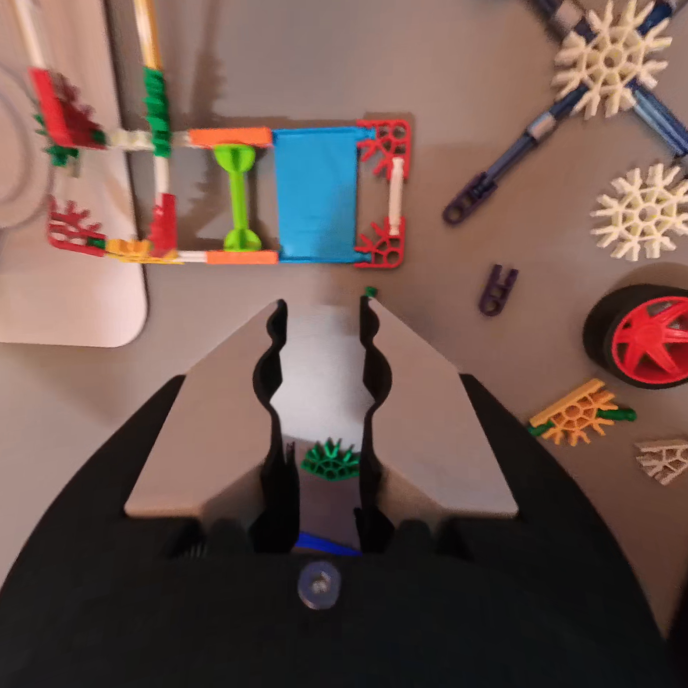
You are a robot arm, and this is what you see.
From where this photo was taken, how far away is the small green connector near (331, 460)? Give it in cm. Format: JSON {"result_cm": 20.7}
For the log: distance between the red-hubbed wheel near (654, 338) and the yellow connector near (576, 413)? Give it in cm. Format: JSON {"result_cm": 4.6}
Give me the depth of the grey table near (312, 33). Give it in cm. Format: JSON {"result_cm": 15.6}
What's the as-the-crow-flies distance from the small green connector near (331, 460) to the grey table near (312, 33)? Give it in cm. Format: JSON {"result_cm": 21.4}
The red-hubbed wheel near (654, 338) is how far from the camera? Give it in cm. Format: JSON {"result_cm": 16.4}
